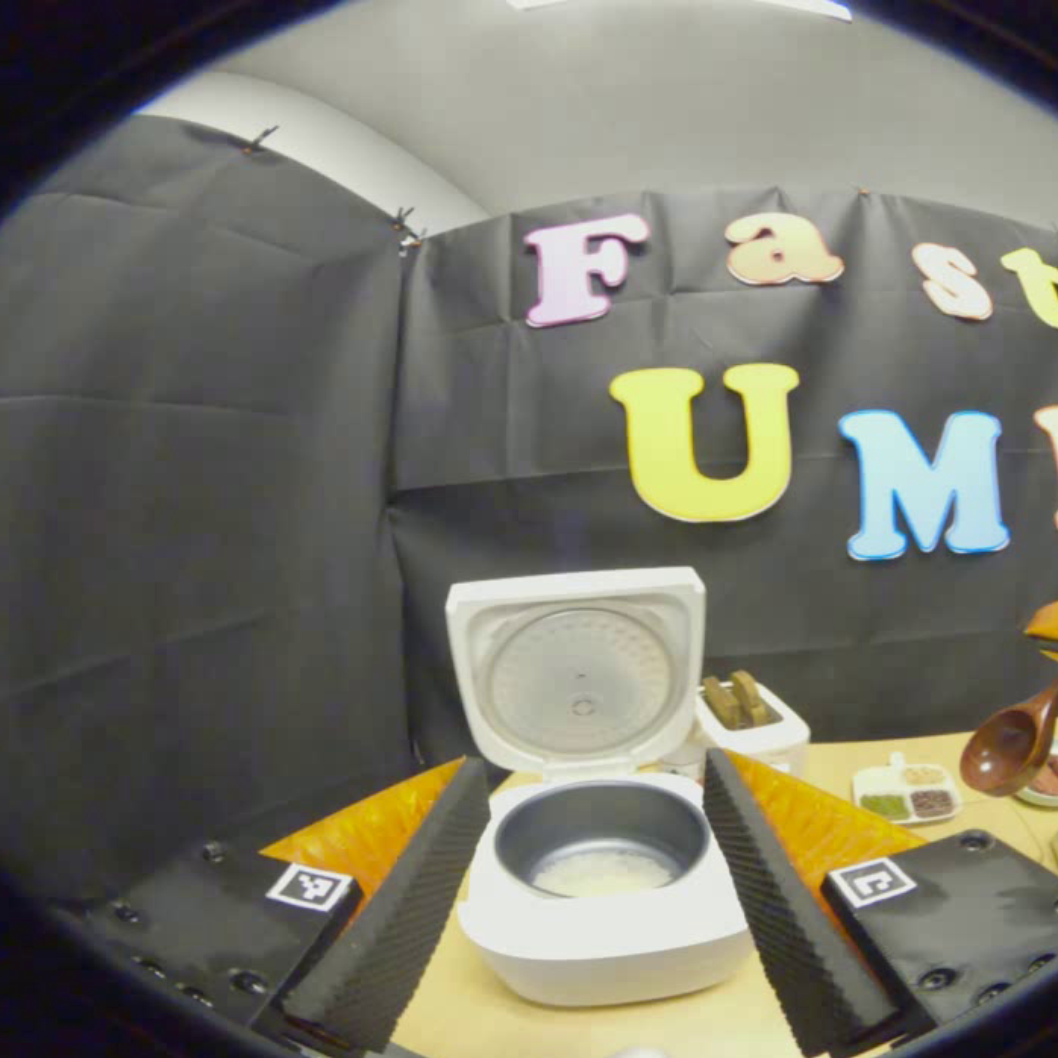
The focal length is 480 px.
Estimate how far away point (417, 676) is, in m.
1.08
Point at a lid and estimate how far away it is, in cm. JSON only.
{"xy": [573, 641], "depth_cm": 48.9}
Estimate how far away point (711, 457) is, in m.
0.90
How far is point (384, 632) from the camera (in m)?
1.00
